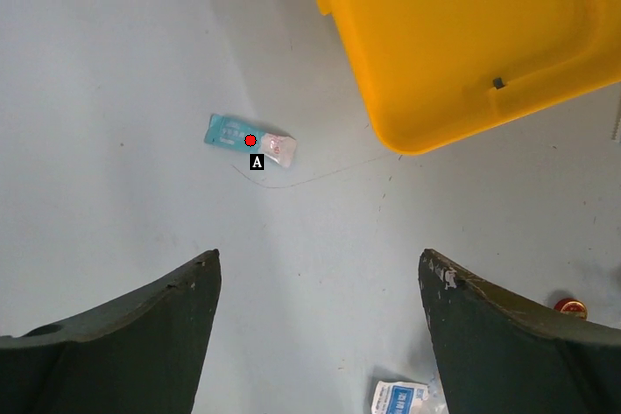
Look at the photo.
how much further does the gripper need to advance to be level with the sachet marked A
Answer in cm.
approx. 15.7 centimeters
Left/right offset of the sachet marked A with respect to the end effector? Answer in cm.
left 5.6 centimeters
